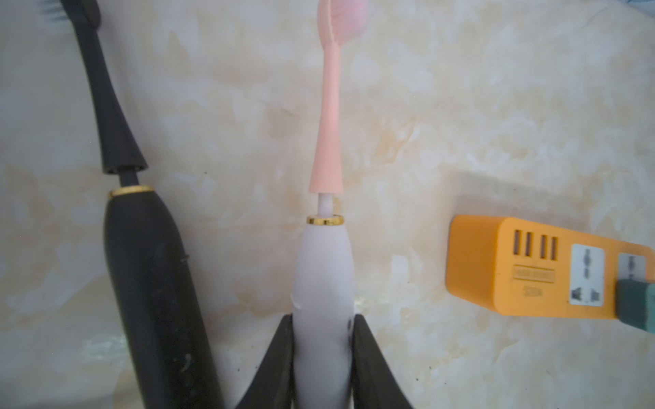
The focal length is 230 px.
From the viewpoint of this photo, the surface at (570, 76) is 19.9 cm away.
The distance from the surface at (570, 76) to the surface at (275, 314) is 29.6 cm.
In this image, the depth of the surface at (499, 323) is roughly 15.9 cm.
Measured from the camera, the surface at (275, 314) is 11.2 cm away.
